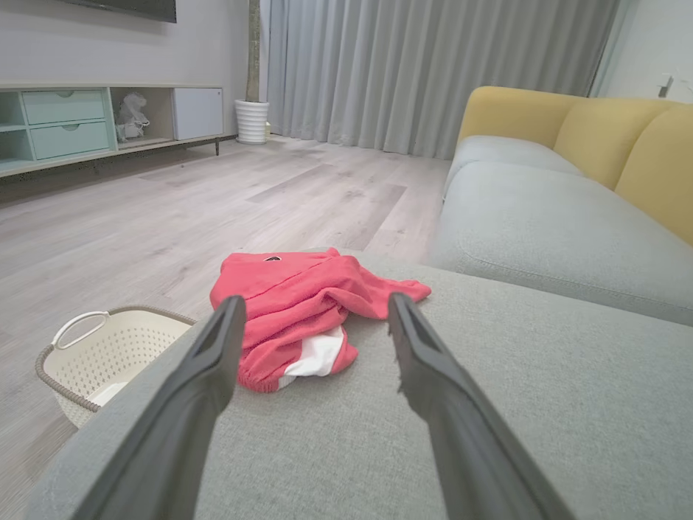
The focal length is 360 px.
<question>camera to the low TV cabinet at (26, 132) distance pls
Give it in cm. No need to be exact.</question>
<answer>roughly 145 centimetres</answer>
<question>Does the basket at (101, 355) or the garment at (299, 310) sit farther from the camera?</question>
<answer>the basket</answer>
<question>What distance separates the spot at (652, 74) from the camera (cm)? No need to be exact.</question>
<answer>roughly 214 centimetres</answer>
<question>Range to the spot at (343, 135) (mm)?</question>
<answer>roughly 3975 millimetres</answer>
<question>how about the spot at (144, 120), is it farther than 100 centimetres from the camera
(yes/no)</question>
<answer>yes</answer>
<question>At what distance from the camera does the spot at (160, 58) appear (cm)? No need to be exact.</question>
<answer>roughly 247 centimetres</answer>
